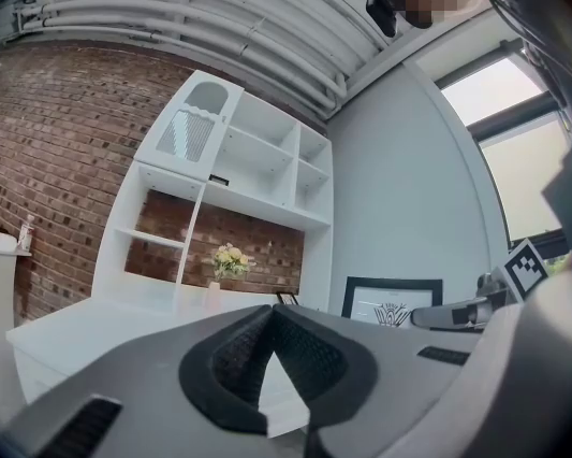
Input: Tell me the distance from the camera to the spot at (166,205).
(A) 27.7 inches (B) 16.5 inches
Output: (A) 27.7 inches
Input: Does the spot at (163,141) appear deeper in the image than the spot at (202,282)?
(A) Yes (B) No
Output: (B) No
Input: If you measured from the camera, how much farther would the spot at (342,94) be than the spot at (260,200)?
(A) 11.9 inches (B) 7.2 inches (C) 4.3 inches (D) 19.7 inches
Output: (D) 19.7 inches
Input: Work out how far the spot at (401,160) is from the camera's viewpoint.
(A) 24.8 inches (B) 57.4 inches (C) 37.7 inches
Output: (C) 37.7 inches
